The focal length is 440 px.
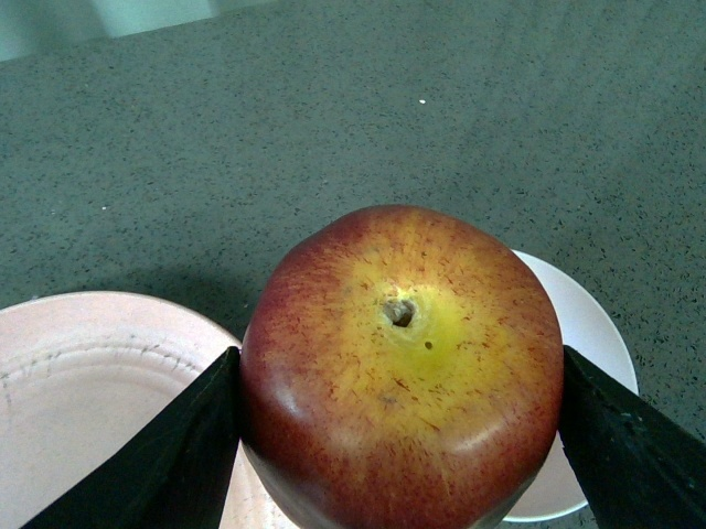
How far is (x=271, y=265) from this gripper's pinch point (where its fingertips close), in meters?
0.181

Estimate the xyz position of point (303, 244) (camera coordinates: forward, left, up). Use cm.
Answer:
(9.9, 1.1, 0.6)

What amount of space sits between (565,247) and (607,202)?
2.20 inches

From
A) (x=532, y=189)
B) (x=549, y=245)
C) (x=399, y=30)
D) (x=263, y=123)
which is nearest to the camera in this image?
(x=549, y=245)

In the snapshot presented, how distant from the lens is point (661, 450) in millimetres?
68

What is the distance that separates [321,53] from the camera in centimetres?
38.3

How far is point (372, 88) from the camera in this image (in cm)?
35.8

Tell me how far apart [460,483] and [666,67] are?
18.29 inches

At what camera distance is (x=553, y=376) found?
8.4 centimetres

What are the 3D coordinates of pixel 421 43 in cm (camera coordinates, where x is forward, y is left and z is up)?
(39.3, -6.2, 20.4)

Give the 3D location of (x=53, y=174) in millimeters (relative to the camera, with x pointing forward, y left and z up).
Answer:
(302, 207, 67)

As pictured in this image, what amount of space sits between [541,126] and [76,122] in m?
0.356

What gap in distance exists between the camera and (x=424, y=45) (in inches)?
15.39

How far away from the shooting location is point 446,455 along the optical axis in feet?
0.238

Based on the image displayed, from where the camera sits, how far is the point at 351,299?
87 mm

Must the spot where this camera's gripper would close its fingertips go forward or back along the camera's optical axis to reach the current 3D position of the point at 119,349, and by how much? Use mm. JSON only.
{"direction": "forward", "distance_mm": 131}

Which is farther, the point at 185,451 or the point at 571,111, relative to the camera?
the point at 571,111

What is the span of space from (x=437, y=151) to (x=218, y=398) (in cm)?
28.1

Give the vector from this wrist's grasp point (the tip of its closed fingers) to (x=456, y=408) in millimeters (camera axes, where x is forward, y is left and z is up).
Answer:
(-26, -9, -2)

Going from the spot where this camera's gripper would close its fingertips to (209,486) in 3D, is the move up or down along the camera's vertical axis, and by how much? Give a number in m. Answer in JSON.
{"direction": "down", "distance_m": 0.018}

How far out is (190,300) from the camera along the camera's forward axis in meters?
0.257

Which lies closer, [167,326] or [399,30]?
[167,326]

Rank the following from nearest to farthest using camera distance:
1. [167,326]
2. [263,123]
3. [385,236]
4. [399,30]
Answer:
[385,236], [167,326], [263,123], [399,30]

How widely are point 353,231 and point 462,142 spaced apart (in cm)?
26.3

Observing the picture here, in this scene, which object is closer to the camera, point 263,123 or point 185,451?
point 185,451

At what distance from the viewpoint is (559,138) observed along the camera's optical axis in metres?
0.337

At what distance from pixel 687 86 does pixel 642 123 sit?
75 mm
